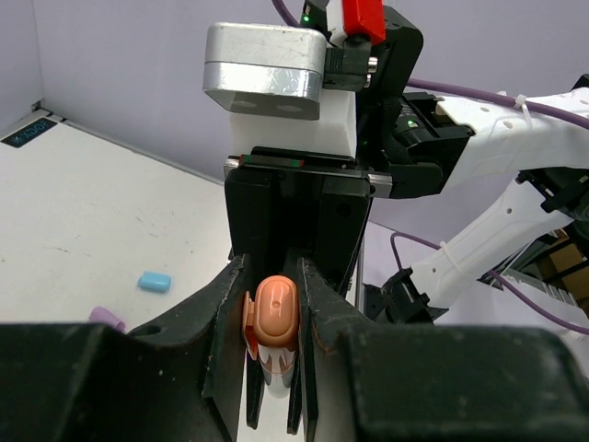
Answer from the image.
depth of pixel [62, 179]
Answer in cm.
approximately 62.2 centimeters
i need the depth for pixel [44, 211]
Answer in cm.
approximately 56.6 centimeters
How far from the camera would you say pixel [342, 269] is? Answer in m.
approximately 0.171 meters
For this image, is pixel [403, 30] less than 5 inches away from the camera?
no
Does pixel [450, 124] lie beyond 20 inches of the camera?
no
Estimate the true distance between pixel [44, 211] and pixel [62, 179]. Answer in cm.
approximately 8.1 centimeters
